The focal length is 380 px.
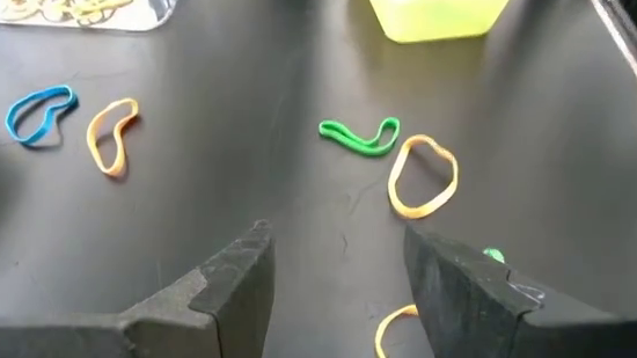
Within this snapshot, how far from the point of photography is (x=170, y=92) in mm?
330

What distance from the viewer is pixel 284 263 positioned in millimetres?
243

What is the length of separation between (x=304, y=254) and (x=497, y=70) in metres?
0.253

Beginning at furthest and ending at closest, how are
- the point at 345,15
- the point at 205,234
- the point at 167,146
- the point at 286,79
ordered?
the point at 345,15 → the point at 286,79 → the point at 167,146 → the point at 205,234

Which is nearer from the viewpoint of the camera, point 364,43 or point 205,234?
point 205,234

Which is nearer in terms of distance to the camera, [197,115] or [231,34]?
[197,115]

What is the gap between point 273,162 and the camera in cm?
28.7

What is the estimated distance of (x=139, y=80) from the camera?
1.109ft

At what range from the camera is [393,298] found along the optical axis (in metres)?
0.231

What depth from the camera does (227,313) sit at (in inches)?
2.47

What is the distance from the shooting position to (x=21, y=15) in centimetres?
38.9

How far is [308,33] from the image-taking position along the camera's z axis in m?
0.379

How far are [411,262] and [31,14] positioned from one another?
486 mm

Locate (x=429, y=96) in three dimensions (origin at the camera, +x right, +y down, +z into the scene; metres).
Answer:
(0.096, -0.072, 0.329)

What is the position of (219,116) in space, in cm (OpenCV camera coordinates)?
(-8.4, -5.3, 31.4)

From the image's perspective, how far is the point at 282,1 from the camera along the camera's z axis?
41.1 cm

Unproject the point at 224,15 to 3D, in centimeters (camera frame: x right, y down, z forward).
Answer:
(-10.2, -17.6, 39.7)

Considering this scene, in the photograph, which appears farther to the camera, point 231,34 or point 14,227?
point 231,34

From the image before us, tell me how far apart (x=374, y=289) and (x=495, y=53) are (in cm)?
26.5

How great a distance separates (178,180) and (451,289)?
0.239 metres

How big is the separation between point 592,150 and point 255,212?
0.874ft

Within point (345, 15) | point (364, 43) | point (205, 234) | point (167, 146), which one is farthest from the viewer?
point (345, 15)

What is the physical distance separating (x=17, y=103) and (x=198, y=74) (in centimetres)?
15.4
